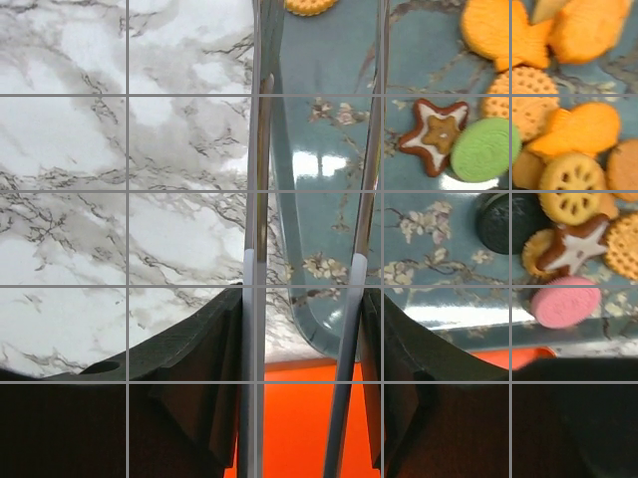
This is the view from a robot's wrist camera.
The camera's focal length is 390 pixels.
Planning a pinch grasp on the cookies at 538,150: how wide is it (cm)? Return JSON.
{"value_cm": 2.6}
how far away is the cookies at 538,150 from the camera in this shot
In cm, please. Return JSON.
{"value_cm": 24.1}
